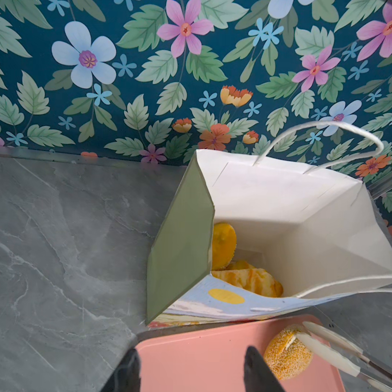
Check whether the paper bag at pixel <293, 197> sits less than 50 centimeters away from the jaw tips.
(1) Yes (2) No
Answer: (1) Yes
